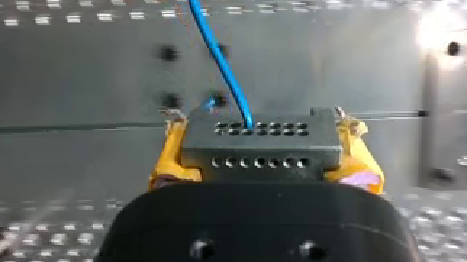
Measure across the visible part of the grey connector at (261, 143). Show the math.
Physical span ≈ 4.4 cm
Endpoints: (183, 143), (340, 143)
Span in pixels = 340 − 183 = 157 px
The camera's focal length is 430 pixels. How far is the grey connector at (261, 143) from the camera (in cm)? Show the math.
Depth = focal length × physical span ÷ span in pixels = 430 × 4.4 ÷ 157 = 12.1 cm
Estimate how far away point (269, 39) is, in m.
0.267
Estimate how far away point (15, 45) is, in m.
0.276
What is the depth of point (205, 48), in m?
0.270
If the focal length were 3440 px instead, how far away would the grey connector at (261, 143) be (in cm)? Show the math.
Depth = focal length × physical span ÷ span in pixels = 3440 × 4.4 ÷ 157 = 96.4 cm
